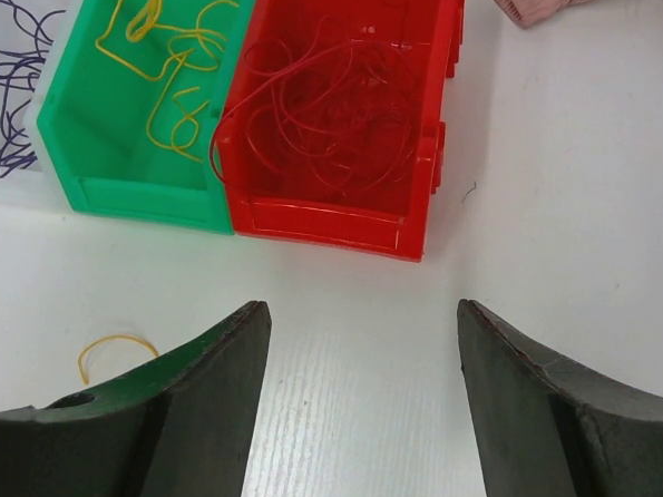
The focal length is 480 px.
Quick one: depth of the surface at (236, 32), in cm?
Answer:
29
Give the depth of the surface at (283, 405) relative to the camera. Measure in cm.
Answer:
30
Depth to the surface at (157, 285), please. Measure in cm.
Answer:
34
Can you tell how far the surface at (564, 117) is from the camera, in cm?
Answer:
31
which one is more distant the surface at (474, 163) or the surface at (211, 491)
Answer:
surface at (474, 163)
